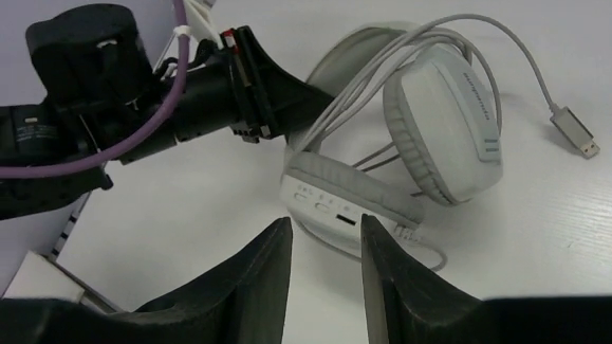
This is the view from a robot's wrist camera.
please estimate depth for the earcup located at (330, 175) About 28.3 cm.
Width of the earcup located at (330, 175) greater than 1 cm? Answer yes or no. yes
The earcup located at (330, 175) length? About 10.1 cm.
